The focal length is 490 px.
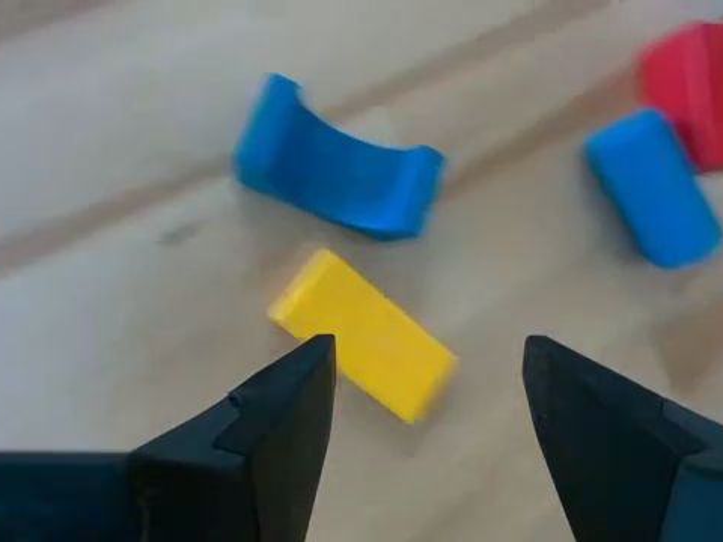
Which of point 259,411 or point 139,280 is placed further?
point 139,280

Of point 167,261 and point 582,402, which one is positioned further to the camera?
point 167,261

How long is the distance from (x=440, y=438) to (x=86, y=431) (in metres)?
0.123

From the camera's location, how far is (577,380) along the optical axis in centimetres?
8.1

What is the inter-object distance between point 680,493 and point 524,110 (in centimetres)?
17.8

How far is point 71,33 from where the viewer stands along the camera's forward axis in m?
0.162

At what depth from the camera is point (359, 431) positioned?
182mm

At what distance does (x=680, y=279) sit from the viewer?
223 millimetres

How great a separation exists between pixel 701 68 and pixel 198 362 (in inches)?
9.05

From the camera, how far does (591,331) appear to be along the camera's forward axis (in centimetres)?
21.0

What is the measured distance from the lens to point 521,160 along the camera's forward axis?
0.203m

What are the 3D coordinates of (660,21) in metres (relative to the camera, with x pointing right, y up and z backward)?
(0.145, 0.121, -0.225)

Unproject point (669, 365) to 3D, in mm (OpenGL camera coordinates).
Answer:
(146, -45, -220)

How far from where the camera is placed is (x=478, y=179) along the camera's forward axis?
0.648ft

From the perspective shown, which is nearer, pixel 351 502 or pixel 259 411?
pixel 259 411

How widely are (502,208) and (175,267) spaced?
0.419 feet

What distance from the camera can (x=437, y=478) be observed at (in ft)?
0.620

